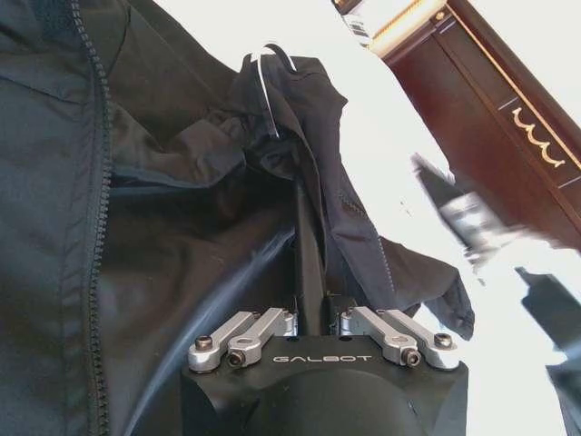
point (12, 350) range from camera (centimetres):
14
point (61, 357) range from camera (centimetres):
16
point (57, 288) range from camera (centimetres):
17
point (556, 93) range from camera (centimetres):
169
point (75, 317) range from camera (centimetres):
17
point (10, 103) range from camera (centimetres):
17
